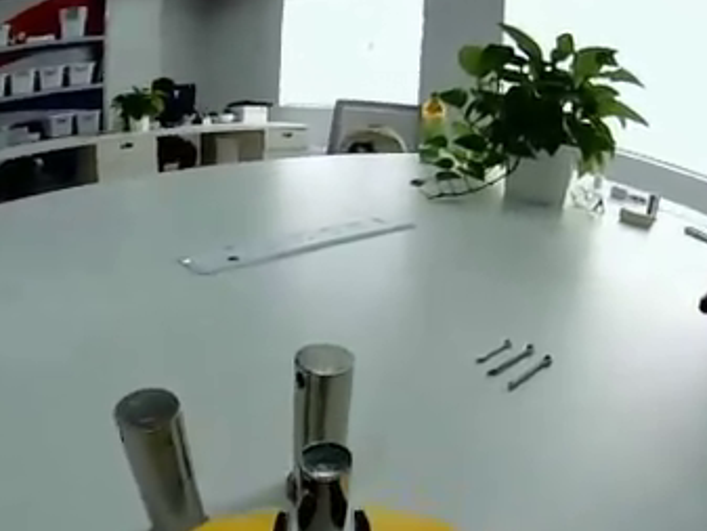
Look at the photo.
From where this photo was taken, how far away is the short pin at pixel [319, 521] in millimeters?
Close to 102 mm.
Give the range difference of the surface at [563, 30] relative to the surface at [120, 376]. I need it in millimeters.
Depth difference is 1952 mm.
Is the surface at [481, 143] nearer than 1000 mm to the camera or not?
yes
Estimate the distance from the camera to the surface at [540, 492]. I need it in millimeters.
It's roughly 166 mm from the lens.
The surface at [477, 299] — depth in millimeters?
It's about 361 mm away.
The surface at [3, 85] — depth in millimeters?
It's 3295 mm away.
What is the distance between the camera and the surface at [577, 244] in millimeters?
585 mm.
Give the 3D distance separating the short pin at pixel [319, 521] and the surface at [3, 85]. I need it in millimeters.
Around 5226 mm, point to point.
